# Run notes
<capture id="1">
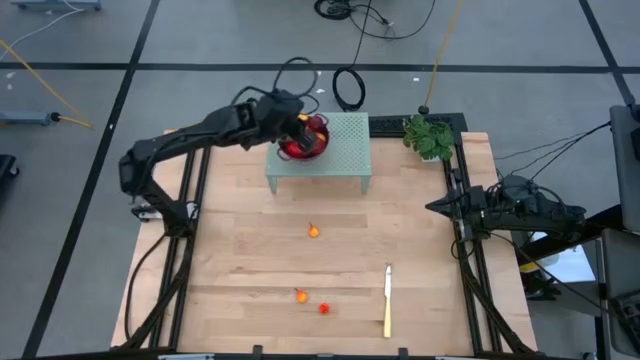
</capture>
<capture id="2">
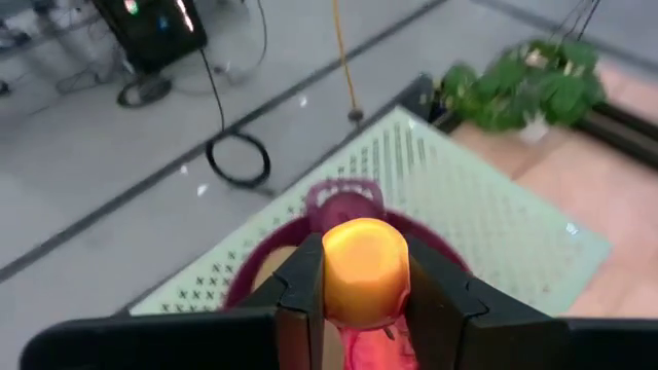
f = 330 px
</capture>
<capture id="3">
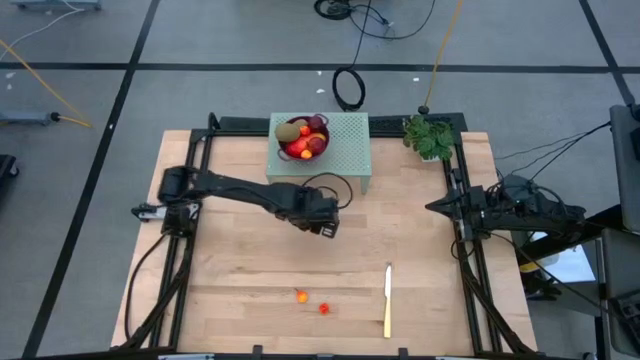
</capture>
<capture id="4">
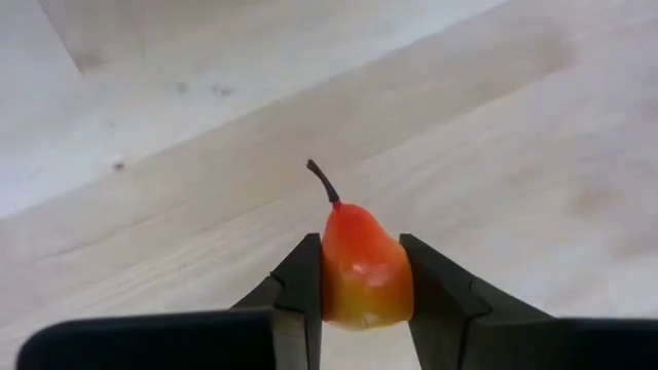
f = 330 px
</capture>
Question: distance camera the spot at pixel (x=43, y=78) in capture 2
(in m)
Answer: around 2.19 m

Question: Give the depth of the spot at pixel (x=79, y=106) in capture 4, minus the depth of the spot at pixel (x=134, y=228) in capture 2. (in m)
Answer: -1.33 m

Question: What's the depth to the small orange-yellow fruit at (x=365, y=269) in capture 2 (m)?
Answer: around 0.09 m

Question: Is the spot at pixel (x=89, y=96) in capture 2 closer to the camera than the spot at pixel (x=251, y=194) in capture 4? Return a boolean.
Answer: false

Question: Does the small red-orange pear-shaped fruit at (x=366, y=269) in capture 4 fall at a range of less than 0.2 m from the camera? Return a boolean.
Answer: true

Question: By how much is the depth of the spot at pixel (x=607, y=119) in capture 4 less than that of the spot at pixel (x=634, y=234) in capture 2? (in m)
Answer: 0.22 m

